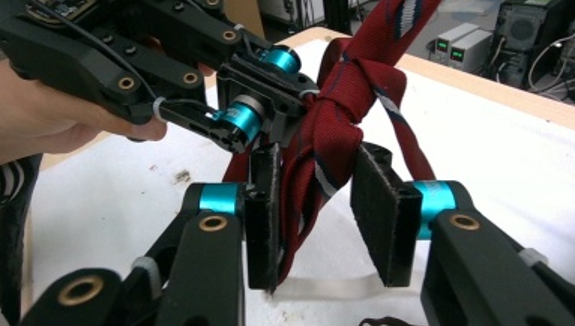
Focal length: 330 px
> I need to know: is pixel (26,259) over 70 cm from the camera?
no
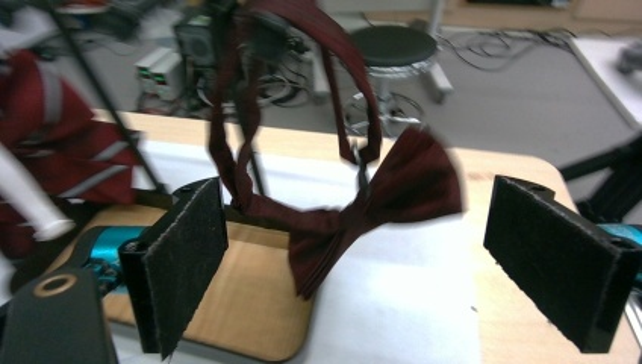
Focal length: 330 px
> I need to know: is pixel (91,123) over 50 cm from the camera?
no
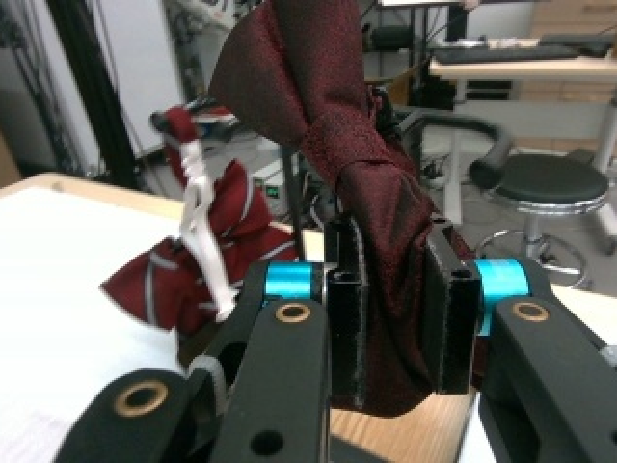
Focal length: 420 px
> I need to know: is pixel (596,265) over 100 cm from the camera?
yes
